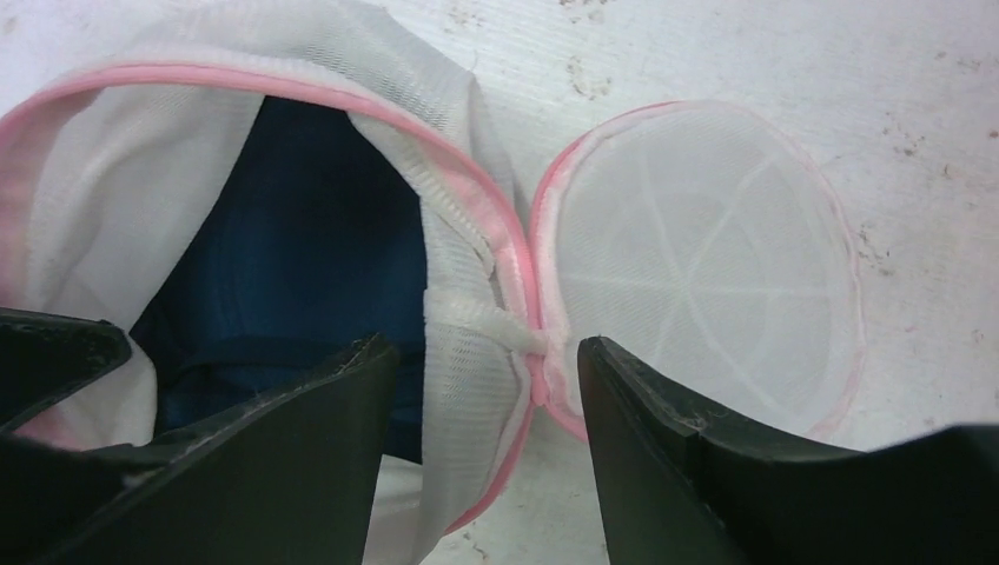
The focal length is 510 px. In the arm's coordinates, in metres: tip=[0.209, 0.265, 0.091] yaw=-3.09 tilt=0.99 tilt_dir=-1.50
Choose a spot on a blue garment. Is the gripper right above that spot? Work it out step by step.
Blue garment: at (299, 273)
Going straight down, the gripper lands at: (485, 344)
Error right in the image ≈ -0.074 m
Error up in the image ≈ 0.027 m
Image right, in the arm's axes = (cos(yaw), sin(yaw)) = (cos(-3.09), sin(-3.09)) = (-0.999, -0.052)
Image up, in the arm's axes = (-sin(yaw), cos(yaw)) = (0.052, -0.999)
Move = error right × image right + error up × image up = -0.074 × (-0.999, -0.052) + 0.027 × (0.052, -0.999) = (0.075, -0.023) m
New position = tip + move = (0.209, 0.265) + (0.075, -0.023) = (0.284, 0.242) m
Distance to move = √(0.075² + (-0.023)²) = 0.078 m
Lined up (within 0.02 m)? 0.078 ≥ 0.02, so no
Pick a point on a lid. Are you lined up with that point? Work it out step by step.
Lid: at (695, 247)
Going straight down, the gripper lands at: (485, 344)
Error right in the image ≈ 0.093 m
Error up in the image ≈ 0.044 m
Image right, in the arm's axes = (cos(yaw), sin(yaw)) = (cos(-3.09), sin(-3.09)) = (-0.999, -0.052)
Image up, in the arm's axes = (-sin(yaw), cos(yaw)) = (0.052, -0.999)
Move = error right × image right + error up × image up = 0.093 × (-0.999, -0.052) + 0.044 × (0.052, -0.999) = (-0.091, -0.049) m
New position = tip + move = (0.209, 0.265) + (-0.091, -0.049) = (0.118, 0.216) m
Distance to move = √((-0.091)² + (-0.049)²) = 0.103 m
Lined up (within 0.02 m)? 0.103 ≥ 0.02, so no
